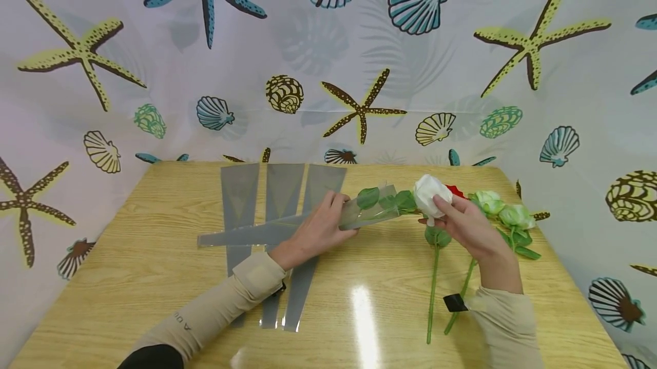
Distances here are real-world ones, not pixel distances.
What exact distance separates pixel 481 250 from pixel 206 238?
0.518 metres

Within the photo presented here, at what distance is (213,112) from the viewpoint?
585 millimetres

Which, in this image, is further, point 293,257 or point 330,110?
point 330,110

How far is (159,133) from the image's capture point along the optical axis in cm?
64.0

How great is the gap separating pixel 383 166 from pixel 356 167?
0.079m

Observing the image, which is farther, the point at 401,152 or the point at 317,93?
the point at 401,152

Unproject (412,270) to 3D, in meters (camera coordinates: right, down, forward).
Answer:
(0.175, 0.196, 0.525)

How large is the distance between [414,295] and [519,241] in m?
0.278

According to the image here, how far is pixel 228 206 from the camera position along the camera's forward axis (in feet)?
2.078

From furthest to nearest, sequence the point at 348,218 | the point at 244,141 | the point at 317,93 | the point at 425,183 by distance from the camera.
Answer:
1. the point at 244,141
2. the point at 317,93
3. the point at 348,218
4. the point at 425,183

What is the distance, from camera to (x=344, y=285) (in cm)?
49.8

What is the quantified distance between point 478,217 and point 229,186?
1.870 feet

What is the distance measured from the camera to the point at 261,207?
0.628m

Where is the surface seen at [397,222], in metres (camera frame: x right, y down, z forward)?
(0.167, 0.100, 0.607)

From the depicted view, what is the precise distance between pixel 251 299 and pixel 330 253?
19.3cm

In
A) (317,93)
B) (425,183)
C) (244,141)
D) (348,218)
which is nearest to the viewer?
(425,183)

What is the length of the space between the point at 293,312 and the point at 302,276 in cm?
7.0

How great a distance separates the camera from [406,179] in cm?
68.9

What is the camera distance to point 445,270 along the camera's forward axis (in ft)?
1.720

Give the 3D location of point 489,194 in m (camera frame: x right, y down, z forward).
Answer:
(0.370, 0.026, 0.586)

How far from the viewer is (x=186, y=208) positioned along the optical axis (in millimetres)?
628

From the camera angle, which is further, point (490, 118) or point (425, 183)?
point (490, 118)

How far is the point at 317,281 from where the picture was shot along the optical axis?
1.658 ft
